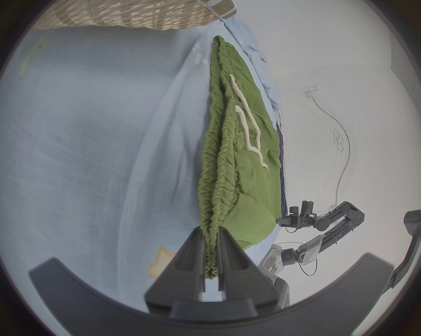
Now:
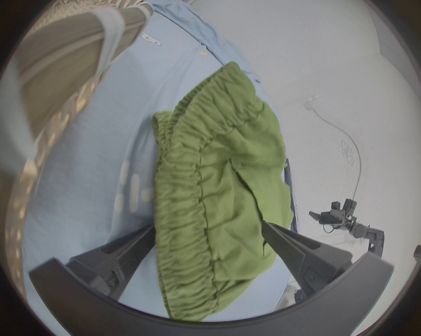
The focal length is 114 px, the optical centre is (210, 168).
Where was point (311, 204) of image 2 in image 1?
[298, 179]
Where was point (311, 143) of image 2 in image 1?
[306, 126]
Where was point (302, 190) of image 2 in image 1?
[292, 166]
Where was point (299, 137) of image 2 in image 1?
[295, 119]
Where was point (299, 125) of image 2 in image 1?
[297, 109]
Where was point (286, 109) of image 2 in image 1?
[287, 93]
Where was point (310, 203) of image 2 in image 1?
[298, 179]
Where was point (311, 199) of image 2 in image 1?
[299, 175]
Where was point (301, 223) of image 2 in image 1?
[288, 196]
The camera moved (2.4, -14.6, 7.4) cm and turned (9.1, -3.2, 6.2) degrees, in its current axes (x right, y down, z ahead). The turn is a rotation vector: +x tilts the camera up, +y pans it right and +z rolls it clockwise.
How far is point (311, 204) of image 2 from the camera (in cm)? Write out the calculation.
Same point in image 1: (298, 179)
Lens distortion: too large to triangulate
Estimated depth ≈ 69.9 cm
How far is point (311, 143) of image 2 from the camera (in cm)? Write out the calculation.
Same point in image 1: (306, 126)
Lens distortion: too large to triangulate
Estimated depth ≈ 80.7 cm
